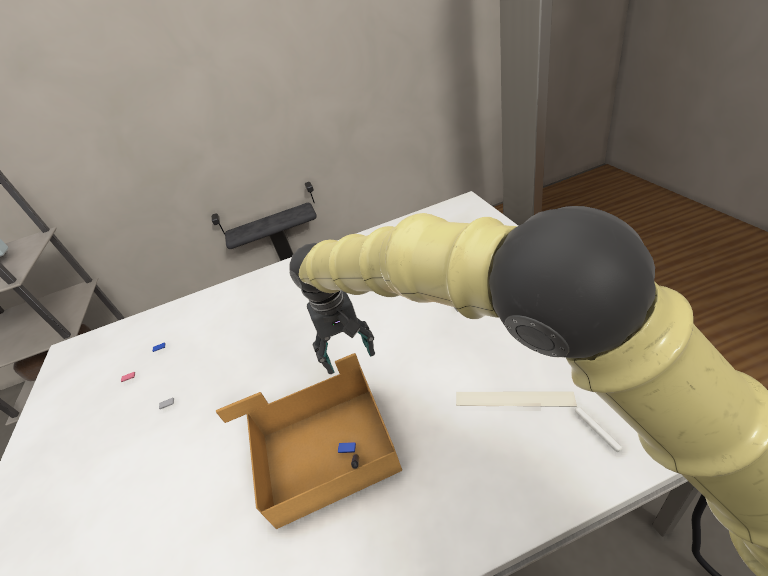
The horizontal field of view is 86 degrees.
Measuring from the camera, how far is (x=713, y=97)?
2.373 meters

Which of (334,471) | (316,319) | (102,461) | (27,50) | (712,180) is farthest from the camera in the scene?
(712,180)

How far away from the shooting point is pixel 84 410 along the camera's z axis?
1359 mm

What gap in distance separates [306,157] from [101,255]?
4.402 feet

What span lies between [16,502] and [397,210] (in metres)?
2.401

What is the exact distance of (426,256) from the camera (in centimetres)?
37.7

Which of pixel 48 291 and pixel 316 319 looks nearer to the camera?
pixel 316 319

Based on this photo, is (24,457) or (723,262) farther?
(723,262)

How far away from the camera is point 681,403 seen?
0.300 m

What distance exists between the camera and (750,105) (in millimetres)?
2213

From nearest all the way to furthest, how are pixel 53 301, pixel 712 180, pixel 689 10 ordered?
1. pixel 53 301
2. pixel 689 10
3. pixel 712 180

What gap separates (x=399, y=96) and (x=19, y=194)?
6.643 feet

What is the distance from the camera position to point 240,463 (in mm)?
1093

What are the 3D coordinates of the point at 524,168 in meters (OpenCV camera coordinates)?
(0.859, -0.731, 2.498)

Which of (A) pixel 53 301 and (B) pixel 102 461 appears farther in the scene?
(A) pixel 53 301

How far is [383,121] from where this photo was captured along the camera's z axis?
2.533 metres

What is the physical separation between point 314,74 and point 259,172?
638mm

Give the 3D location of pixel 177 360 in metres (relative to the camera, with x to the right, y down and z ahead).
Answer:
(-0.736, 0.259, 1.456)

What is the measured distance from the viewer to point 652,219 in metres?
2.658

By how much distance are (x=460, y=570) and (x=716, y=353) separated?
0.725 metres

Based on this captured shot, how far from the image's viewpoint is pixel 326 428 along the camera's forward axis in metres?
1.116

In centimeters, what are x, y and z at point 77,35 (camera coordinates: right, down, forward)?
(-138.7, -114.3, 184.8)

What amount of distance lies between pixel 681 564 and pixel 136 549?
1.607 m
